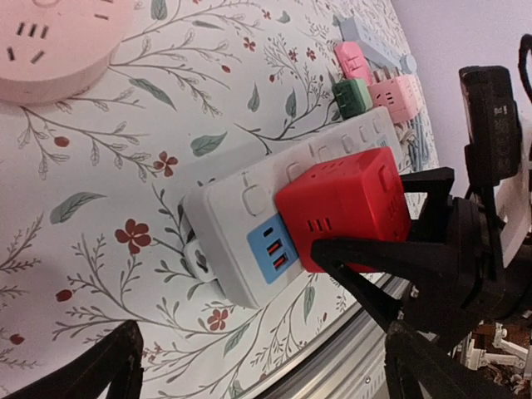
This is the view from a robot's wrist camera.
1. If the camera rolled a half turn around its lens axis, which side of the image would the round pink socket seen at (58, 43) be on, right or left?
right
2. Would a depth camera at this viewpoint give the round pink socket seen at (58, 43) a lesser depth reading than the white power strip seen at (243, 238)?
yes
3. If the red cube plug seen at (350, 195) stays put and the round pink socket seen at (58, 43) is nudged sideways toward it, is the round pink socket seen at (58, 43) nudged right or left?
right
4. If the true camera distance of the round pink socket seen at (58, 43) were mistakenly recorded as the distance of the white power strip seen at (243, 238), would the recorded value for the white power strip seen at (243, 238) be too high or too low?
too low
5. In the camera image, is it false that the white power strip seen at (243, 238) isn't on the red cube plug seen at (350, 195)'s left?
yes
